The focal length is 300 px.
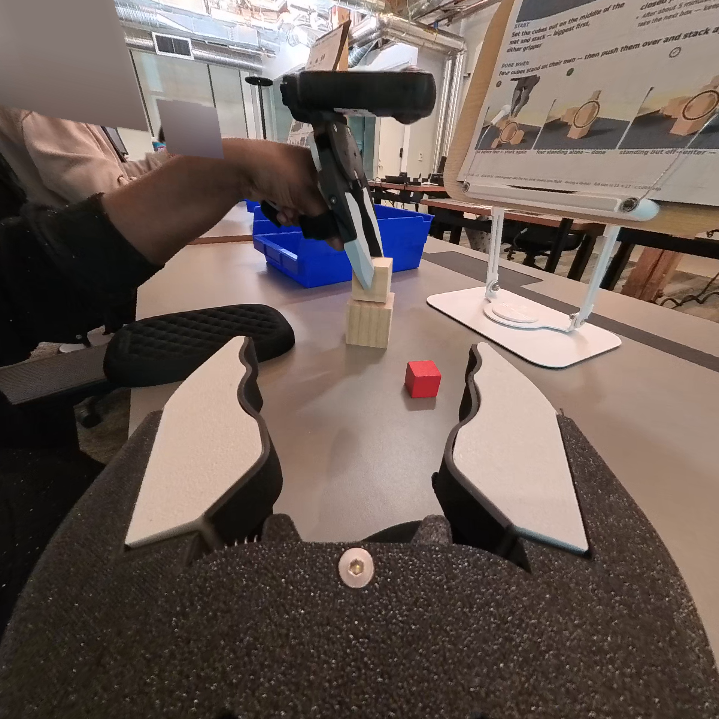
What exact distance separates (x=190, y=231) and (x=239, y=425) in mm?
274

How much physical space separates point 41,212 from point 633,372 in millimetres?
588

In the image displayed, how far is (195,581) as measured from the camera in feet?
0.16

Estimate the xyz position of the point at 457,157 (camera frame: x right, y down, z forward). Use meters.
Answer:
(0.139, -0.288, 0.429)

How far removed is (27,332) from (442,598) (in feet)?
1.31

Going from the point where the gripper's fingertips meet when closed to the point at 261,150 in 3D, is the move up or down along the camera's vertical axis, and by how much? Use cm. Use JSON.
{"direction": "up", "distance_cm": 17.3}

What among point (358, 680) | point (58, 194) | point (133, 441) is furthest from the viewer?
point (58, 194)

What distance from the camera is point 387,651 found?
4.1cm

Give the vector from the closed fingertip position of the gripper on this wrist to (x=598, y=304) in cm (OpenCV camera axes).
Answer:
(40.4, -8.4, 36.6)

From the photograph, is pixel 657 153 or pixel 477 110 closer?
pixel 657 153

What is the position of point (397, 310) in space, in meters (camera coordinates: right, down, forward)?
(0.057, -0.074, 0.451)

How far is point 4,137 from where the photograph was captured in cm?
64.0

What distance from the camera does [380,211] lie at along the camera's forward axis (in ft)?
2.27

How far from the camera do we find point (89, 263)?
26.1 centimetres

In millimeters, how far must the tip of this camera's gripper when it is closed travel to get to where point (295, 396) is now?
151

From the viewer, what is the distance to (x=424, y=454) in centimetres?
22.7

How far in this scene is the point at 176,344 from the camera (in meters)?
0.31

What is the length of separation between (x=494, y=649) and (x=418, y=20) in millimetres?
6633

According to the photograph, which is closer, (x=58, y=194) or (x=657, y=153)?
(x=657, y=153)

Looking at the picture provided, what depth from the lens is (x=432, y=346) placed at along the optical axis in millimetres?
364

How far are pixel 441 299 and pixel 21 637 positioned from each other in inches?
19.64

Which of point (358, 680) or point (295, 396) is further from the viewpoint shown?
point (295, 396)

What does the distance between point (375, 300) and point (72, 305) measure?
289mm

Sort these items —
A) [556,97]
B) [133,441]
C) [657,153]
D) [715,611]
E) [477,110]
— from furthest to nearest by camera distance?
[477,110], [556,97], [657,153], [715,611], [133,441]

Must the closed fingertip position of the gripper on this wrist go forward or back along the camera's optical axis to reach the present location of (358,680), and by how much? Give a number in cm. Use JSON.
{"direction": "back", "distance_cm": 10.5}

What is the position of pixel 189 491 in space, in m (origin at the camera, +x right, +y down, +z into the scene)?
(-0.036, 0.028, 0.064)

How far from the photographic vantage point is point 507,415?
0.09 m
